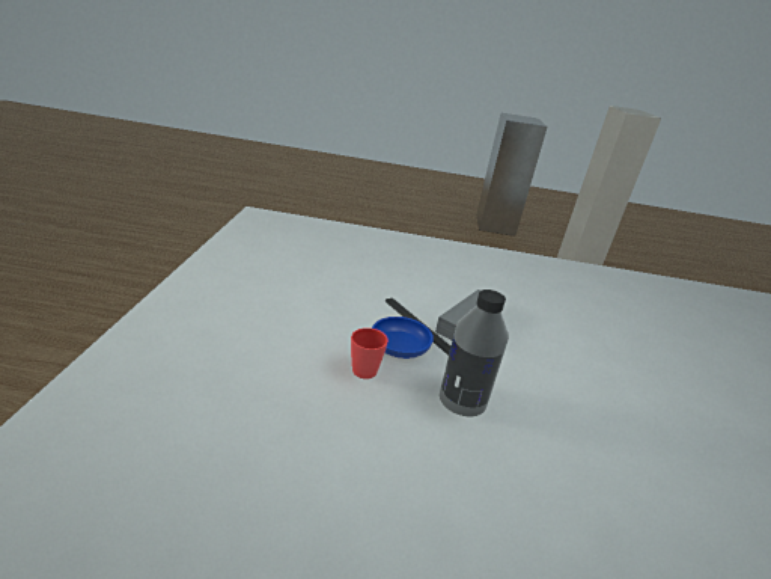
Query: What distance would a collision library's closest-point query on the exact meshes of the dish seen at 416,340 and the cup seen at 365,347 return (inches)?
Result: 0.7
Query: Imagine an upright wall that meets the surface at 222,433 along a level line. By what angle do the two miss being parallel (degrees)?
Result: 90
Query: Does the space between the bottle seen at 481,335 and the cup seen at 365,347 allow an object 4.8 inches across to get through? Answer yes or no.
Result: no
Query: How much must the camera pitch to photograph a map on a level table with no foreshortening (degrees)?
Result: 61
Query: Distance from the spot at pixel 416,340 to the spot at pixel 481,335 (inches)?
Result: 7.2
